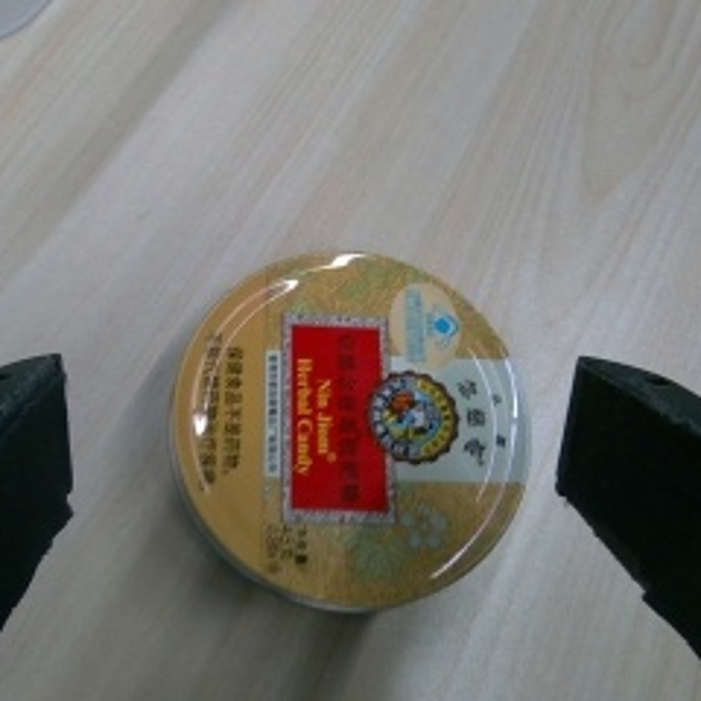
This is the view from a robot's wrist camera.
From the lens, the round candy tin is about 12 cm away.
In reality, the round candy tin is 7 cm wide.
